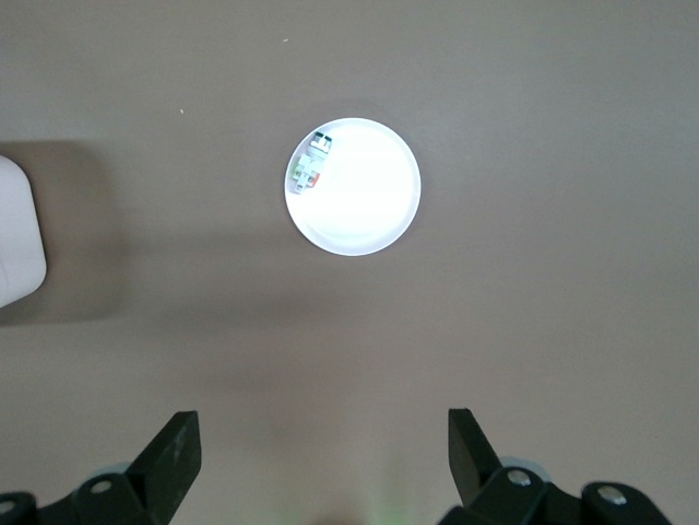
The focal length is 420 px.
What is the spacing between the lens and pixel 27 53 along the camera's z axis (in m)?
0.548

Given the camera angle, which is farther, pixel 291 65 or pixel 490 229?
pixel 490 229

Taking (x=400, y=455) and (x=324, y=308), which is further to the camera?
(x=400, y=455)

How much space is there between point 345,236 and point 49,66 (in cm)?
45.1

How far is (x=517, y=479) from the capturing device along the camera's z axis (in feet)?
0.336

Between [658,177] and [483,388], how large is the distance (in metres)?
0.395

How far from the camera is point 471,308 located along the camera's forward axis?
62.7cm

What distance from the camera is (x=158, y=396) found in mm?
646

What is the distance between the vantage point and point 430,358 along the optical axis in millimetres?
642

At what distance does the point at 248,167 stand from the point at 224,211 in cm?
7.0

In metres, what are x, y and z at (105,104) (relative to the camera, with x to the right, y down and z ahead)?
(-0.331, -0.214, 0.562)

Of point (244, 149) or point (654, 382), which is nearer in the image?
point (244, 149)

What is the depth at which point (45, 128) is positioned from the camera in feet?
1.859

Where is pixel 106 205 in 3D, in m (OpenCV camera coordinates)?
(-0.344, -0.083, 0.588)

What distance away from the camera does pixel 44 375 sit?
63.6cm

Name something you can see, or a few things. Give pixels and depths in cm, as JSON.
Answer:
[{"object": "pink plate", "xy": [366, 197], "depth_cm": 59.1}]

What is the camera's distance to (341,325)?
24.77 inches

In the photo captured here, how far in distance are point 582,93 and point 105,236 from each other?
693 millimetres
